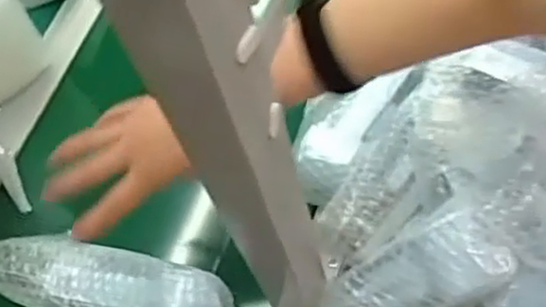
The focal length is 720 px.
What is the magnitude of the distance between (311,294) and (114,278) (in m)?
0.165

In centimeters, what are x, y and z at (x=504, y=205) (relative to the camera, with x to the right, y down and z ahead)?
(17.0, 3.7, 51.3)

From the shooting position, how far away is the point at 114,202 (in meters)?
0.533

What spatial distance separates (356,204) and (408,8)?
190mm

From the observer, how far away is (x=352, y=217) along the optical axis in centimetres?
57.8

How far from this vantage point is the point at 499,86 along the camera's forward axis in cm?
57.1

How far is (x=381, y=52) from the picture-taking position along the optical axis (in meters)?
0.466

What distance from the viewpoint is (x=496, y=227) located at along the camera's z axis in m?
0.515

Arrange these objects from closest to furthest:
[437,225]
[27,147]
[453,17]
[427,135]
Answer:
[453,17]
[437,225]
[427,135]
[27,147]

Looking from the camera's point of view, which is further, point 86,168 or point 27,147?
point 27,147

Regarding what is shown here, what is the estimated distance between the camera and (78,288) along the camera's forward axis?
0.610 m

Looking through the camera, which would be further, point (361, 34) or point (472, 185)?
point (472, 185)

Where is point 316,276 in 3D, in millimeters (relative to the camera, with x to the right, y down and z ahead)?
(37, 104, 604)

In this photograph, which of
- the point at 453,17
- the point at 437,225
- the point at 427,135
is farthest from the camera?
the point at 427,135

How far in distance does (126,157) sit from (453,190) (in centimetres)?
25.7

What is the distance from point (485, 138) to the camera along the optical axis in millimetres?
567

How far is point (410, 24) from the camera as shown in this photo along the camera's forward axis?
451mm

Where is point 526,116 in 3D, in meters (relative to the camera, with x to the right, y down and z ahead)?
(0.203, -0.031, 0.563)

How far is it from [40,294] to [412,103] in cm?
35.3

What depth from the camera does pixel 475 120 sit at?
1.927 feet

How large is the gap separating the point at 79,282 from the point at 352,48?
1.016 feet

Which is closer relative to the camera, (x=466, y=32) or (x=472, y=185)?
(x=466, y=32)

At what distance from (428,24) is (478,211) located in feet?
0.497
